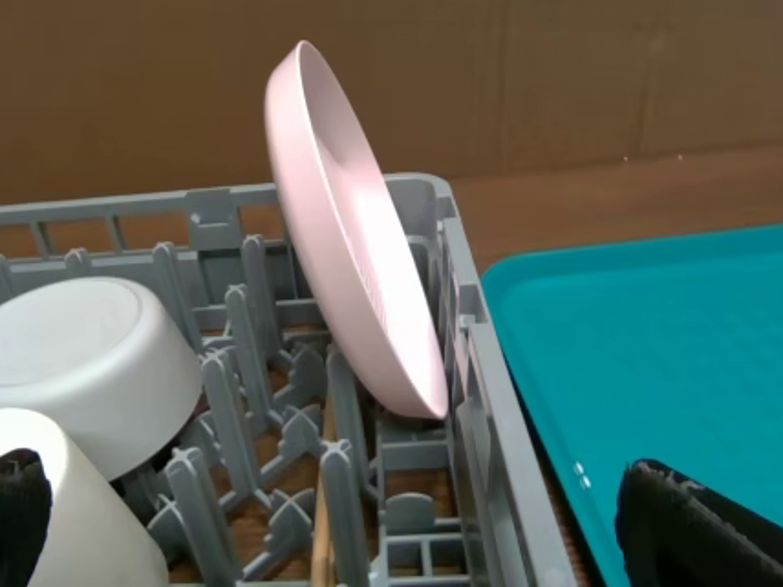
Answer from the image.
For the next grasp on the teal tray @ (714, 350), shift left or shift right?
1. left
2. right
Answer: 2.
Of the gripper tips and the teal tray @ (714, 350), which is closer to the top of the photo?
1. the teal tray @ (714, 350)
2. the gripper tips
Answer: 1.
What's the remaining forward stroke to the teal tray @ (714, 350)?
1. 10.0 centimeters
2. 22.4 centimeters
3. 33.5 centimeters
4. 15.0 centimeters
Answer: 2.
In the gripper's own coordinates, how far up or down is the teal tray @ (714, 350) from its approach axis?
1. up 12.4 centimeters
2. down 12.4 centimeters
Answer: 2.
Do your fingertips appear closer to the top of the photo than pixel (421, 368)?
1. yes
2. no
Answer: 2.
